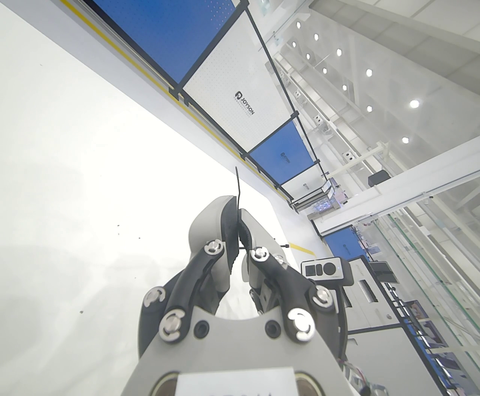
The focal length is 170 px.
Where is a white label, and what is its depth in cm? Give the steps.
Pixel: (264, 381)
Edges: (177, 381), (294, 381)
Apparent size = 294 - 177 = 117 px
Real size ≈ 3.6 cm
Distance = focal length · real size / apparent size = 170 · 3.6 / 117 = 5.2 cm
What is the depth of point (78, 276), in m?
0.16
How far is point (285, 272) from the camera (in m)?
0.08
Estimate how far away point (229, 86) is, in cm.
198.5
